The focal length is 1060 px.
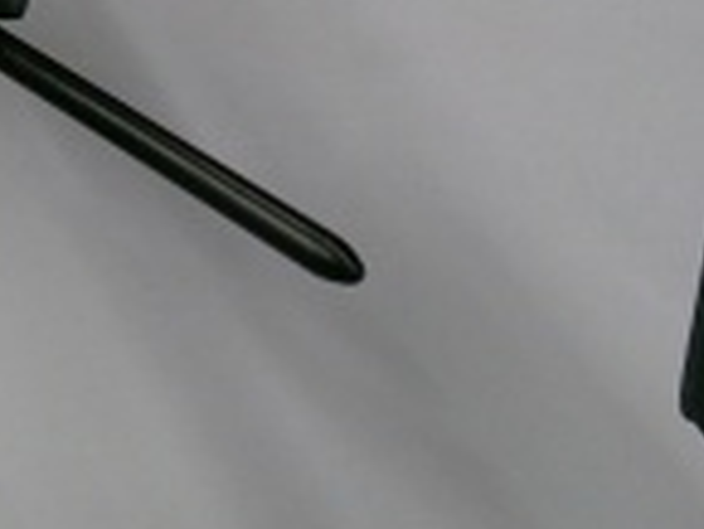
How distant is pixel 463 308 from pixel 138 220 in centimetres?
8.9

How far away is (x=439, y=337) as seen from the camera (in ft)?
0.908

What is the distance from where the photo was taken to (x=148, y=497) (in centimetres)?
24.4

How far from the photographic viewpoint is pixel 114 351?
261 millimetres

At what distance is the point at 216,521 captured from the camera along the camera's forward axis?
244 millimetres

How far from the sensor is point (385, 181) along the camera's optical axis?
300 millimetres

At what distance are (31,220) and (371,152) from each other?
0.098 meters

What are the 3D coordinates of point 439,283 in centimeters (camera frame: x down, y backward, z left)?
(0.5, -28.5, -2.2)

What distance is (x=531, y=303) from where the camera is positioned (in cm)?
28.6

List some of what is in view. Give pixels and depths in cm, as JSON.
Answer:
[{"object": "pen", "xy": [167, 157], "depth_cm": 16.8}]

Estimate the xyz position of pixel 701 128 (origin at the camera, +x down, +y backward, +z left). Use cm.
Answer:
(-4.1, -32.6, -10.1)

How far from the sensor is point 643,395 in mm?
276

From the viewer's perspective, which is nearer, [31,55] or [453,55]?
[31,55]

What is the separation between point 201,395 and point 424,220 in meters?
0.080

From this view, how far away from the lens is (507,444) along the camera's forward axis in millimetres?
264

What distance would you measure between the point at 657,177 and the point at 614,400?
7.4 centimetres
